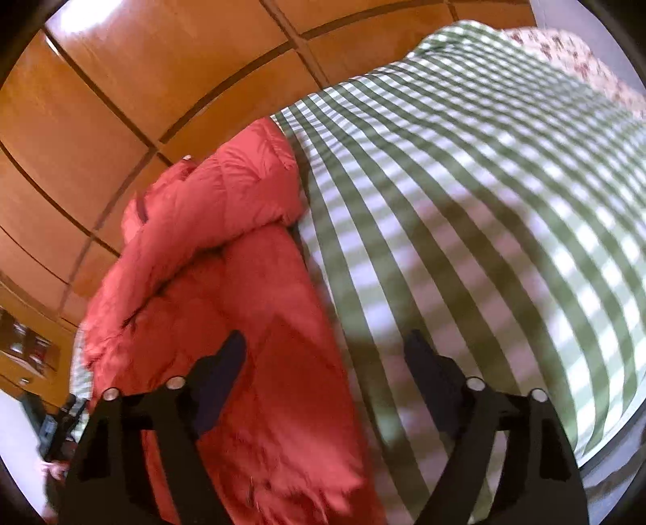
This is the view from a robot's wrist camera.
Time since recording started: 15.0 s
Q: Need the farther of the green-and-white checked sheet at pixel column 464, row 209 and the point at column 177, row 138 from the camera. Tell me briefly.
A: It would be the point at column 177, row 138.
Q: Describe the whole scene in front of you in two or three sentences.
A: A puffy red garment lies crumpled on what looks like a bed covered with a green-and-white checked sheet. Behind it is a glossy brown panelled surface with dark lines across it. Two dark gripper fingers reach in from the bottom of the view, and part of another dark device shows at the left edge.
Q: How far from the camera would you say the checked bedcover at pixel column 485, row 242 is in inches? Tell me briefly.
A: Roughly 4.8 inches from the viewpoint.
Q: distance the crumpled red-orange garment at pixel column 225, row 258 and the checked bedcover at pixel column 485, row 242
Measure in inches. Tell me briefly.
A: I'd say 7.3 inches.
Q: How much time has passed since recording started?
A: 15.0 s have passed since recording started.
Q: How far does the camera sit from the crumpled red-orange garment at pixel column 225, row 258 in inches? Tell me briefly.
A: 7.4 inches.
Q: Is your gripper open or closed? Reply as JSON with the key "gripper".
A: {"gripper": "open"}
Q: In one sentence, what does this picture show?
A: It shows a gripper's view of a puffy red garment lying on a green-and-white checked sheet beside a glossy brown panelled surface.
